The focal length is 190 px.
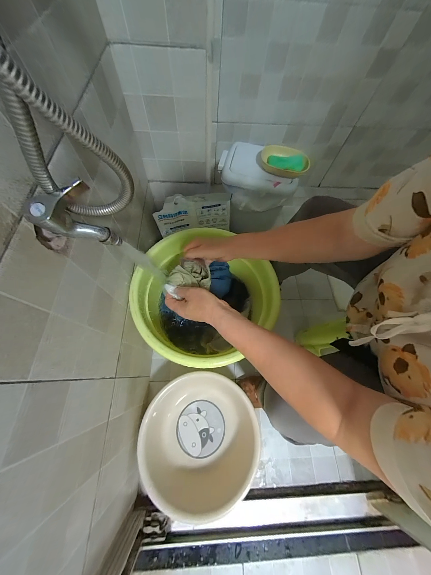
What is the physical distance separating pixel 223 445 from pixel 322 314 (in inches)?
23.73

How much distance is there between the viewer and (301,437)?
0.307 meters

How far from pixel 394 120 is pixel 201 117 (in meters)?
0.933

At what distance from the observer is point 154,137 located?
53.9 cm

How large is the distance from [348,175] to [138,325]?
1315mm

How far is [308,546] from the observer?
1.626 ft

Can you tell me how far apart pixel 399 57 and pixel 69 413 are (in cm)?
135.4

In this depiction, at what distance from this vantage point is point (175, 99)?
18.44 inches

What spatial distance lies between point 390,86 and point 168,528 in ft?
5.271

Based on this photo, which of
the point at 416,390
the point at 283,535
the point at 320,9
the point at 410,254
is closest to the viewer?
the point at 416,390

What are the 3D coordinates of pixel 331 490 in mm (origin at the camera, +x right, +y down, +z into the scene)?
(334, 588, 563)

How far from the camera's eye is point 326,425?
0.743 ft

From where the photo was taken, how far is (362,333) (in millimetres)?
371

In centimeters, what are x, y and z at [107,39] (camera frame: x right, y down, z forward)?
(-21.2, -48.4, 38.1)

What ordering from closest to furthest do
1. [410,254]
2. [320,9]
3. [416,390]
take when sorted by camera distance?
[416,390]
[410,254]
[320,9]

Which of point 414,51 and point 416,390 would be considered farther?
point 414,51

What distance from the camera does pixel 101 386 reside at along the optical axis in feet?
1.159

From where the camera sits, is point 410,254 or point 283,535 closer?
point 410,254

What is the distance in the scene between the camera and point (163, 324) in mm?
581

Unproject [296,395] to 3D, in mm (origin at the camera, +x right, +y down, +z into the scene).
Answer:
(100, 134, 241)

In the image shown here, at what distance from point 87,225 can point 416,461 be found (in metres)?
0.394

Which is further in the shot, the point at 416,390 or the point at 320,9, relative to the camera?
the point at 320,9

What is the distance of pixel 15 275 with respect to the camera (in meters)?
0.195
